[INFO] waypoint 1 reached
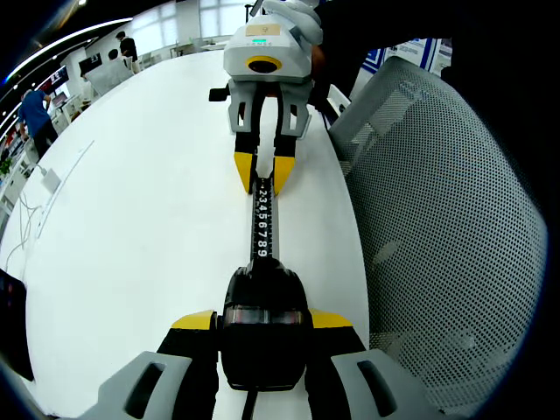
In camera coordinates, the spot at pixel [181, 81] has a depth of 47.2 cm.
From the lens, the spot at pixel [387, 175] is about 20.6 cm away.
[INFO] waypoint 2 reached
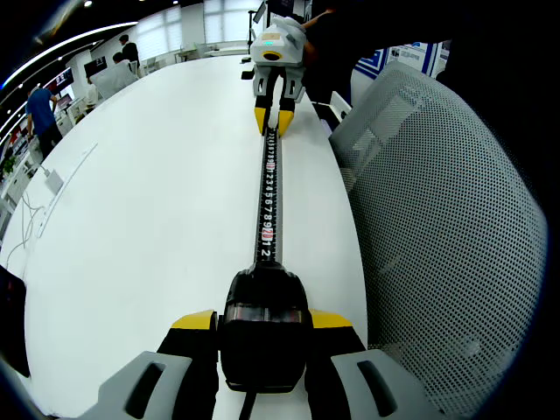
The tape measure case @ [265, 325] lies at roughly 7.5 cm from the camera.
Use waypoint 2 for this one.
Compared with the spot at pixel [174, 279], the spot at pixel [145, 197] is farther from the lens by 5.4 cm.
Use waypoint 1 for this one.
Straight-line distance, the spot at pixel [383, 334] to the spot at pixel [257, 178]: 23.1 cm.
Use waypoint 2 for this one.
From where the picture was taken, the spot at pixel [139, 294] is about 14.9 cm away.
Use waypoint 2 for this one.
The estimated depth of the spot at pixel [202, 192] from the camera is 22.2 cm.
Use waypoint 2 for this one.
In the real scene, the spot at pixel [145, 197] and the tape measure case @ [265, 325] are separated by 23.6 cm, point to point.
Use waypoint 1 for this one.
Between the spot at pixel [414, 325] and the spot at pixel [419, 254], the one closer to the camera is the spot at pixel [414, 325].
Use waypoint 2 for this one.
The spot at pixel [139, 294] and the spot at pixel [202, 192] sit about 14.3 cm from each other.
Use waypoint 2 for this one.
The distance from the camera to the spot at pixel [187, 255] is 17.7 cm.
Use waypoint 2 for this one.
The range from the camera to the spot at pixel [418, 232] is 14.9 cm.
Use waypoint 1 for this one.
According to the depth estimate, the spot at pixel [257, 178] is 21.8 cm from the camera.
